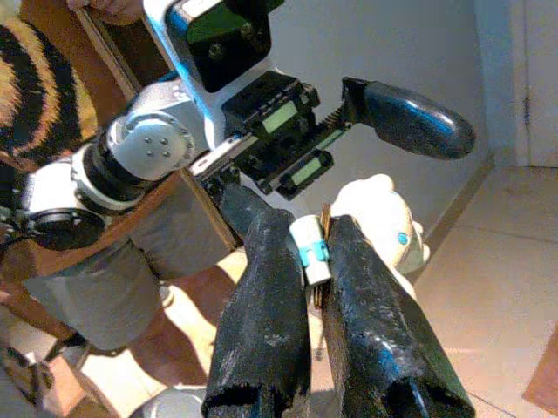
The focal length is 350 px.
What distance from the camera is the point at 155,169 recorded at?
0.835 feet

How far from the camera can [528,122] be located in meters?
1.052

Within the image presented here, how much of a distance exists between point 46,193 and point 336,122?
222 millimetres

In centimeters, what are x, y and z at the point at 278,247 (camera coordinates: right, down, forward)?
(0.0, 1.0, 8.1)

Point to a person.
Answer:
(78,252)

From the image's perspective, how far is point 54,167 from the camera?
27.7 centimetres

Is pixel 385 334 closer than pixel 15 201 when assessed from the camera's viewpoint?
Yes

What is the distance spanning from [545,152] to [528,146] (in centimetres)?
4.6

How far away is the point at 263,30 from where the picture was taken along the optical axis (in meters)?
0.160

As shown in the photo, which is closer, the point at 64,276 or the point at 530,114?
the point at 64,276

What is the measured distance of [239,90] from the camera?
0.558 ft

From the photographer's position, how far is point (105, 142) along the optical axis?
0.243 metres

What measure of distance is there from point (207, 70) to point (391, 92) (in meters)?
0.084

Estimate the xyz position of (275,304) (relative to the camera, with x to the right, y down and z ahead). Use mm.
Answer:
(-1, 19, 65)

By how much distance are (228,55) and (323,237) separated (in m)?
0.103

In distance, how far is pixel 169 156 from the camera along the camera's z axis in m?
0.247

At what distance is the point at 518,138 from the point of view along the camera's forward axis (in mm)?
1086

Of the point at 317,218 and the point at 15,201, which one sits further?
the point at 15,201
